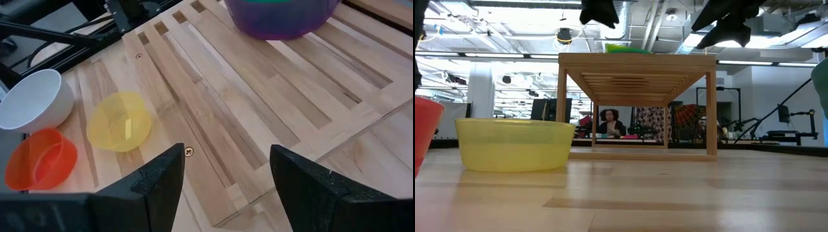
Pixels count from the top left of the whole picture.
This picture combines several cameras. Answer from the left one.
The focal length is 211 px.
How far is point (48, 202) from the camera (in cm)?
3.5
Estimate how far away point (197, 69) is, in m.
0.212
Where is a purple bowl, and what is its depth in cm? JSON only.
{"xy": [281, 15], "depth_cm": 16.7}
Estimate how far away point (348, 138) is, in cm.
14.2
